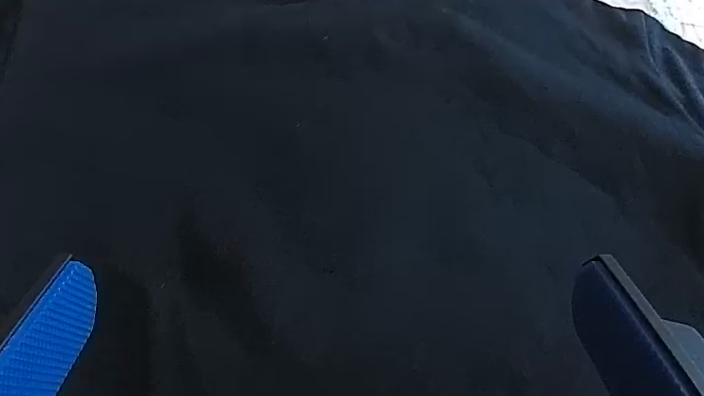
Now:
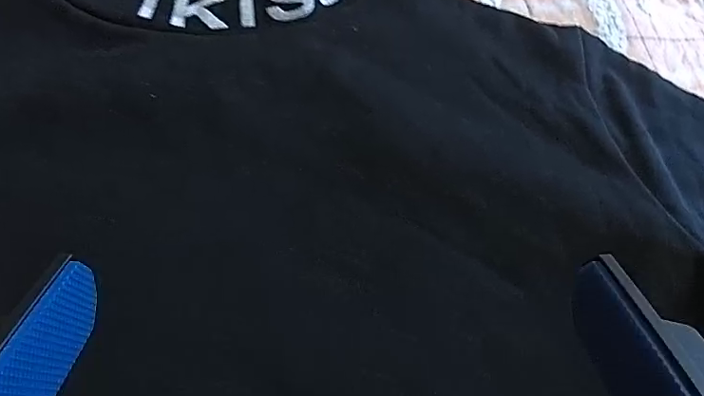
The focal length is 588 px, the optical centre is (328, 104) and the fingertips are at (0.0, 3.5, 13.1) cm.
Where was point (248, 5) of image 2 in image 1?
out of view
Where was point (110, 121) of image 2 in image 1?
[294, 53]
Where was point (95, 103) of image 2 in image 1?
[281, 41]
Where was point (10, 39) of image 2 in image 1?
out of view
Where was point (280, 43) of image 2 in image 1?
[418, 7]
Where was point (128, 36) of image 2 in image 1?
out of view
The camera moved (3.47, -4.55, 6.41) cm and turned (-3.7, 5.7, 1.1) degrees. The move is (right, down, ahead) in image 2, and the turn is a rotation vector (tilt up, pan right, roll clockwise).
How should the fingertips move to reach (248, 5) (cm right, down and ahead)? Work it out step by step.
In image 1: out of view, so can't triangulate
Estimated depth ≈ 24.0 cm
Right of the camera = (x - centre x) * depth / focal length = (248 - 328) * 24.0 / 588 = -3.3 cm
Down from the camera = (y - centre y) * depth / focal length = (5 - 104) * 24.0 / 588 = -4.0 cm
From the fingertips = (right, down, depth) - fingertips = (-3.3, -4.0, 24.0) - (0.0, 3.5, 13.1) = (-3.3, -7.5, 10.9) cm
Would closing now pinch that exact spot? no
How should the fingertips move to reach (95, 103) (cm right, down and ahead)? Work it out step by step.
In image 1: (281, 41)
Lens distortion: too large to triangulate
Estimated depth ≈ 19.9 cm
Right of the camera ≈ -8.3 cm
Down from the camera ≈ 0.0 cm
From the fingertips = (right, down, depth) - fingertips = (-8.3, 0.0, 19.9) - (0.0, 3.5, 13.1) = (-8.3, -3.5, 6.8) cm
Would closing now pinch that exact spot? no
